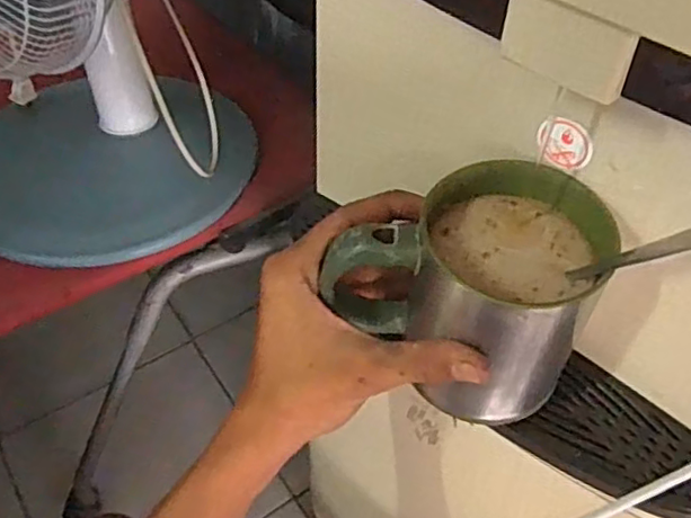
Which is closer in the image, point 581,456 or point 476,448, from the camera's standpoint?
point 581,456

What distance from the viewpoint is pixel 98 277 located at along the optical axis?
609mm

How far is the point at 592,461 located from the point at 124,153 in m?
0.513

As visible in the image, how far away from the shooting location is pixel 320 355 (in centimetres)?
33.1

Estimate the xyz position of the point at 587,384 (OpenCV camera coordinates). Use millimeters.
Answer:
(135, 70, 381)

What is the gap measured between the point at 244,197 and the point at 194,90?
116mm

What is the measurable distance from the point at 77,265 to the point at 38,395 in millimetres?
446

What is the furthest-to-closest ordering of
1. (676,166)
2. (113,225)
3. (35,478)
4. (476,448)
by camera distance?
(35,478) → (113,225) → (476,448) → (676,166)

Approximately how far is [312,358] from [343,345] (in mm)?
17

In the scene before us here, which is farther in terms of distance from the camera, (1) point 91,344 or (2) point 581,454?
(1) point 91,344

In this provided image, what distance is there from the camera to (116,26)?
60.6cm

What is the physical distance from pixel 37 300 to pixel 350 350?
38.0 cm

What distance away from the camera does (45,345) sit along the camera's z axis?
99.0cm

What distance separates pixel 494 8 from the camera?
0.254 m

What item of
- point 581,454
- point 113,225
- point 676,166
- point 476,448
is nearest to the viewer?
point 676,166

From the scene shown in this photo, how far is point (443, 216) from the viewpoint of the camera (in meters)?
0.334

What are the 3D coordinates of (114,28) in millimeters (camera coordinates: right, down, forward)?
(-205, -204, 606)

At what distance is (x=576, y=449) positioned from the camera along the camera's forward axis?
0.360 meters

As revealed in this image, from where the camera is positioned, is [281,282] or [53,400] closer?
[281,282]

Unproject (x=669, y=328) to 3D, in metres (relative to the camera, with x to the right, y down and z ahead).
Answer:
(0.161, 0.035, 0.341)

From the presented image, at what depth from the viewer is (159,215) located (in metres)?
0.653

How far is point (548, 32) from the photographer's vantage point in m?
0.244

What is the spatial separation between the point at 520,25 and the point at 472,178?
94 millimetres
